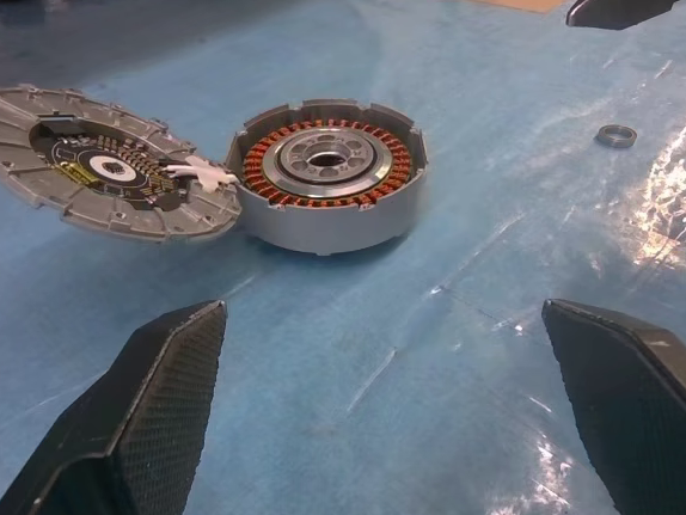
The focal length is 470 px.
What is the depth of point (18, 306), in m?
0.210
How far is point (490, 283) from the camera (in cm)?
19.9
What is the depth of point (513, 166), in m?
0.259
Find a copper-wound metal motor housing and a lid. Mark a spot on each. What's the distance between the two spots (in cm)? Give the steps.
Copper-wound metal motor housing: pixel (329, 169), depth ≈ 20.7 cm
Lid: pixel (69, 151), depth ≈ 16.1 cm
Difference in the image plane ≈ 8.9 cm
Depth difference = 20.7 - 16.1 = 4.6 cm
Total distance = sqrt(difference in the image plane^2 + depth difference^2) = sqrt(8.9^2 + 4.6^2) = 10.0 cm
